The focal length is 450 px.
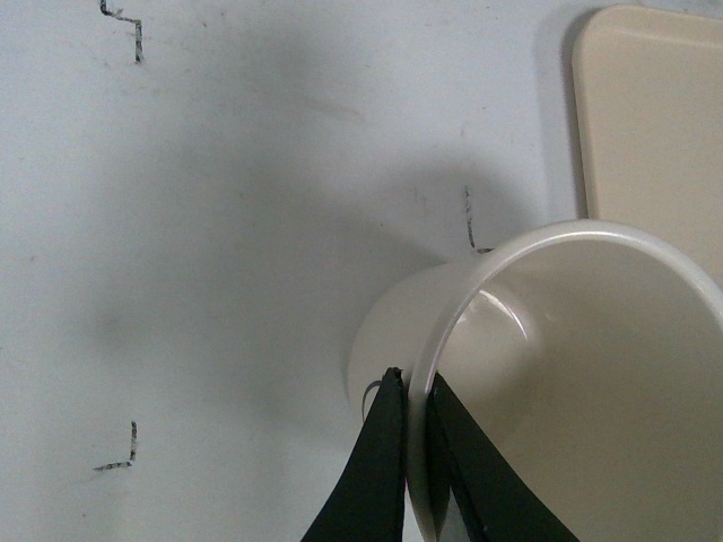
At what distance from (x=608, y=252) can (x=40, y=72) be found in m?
0.205

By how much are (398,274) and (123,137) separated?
12.1 centimetres

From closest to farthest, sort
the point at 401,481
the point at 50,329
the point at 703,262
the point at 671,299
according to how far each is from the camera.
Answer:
the point at 401,481 < the point at 671,299 < the point at 50,329 < the point at 703,262

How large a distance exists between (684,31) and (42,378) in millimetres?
339

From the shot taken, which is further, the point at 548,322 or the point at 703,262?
the point at 703,262

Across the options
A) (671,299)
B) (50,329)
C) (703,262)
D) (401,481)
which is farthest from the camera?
(703,262)

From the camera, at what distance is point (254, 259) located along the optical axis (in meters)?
0.178

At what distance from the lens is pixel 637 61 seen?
0.232 m

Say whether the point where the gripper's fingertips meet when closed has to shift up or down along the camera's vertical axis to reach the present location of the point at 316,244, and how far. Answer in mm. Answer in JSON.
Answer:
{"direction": "up", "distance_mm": 35}

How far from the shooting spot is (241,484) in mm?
165

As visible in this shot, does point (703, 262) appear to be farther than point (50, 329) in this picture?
Yes

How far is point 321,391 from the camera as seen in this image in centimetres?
17.6

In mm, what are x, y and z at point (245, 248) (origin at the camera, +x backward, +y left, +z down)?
(-178, 46, -11)

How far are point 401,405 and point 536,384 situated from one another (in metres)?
0.110

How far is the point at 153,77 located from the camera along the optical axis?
0.179 m

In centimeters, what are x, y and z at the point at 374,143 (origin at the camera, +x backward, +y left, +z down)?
(-19.6, -0.6, -5.8)

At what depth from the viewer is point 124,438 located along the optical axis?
15.9 centimetres

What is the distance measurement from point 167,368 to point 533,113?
197 mm

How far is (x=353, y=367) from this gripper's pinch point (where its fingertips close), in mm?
77

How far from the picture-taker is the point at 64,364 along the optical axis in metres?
0.158

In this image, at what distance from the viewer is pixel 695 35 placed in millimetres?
240

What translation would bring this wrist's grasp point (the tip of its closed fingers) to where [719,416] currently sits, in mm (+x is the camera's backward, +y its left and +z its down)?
(-9, -80, 13)

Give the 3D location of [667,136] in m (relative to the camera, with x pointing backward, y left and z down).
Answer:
(-0.229, -0.157, -0.073)

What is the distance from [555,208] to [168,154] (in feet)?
0.560

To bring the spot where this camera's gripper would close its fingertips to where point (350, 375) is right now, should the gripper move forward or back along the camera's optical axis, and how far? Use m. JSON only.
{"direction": "forward", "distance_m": 0.075}

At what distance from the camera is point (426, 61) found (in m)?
0.207

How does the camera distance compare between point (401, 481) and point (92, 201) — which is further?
point (92, 201)
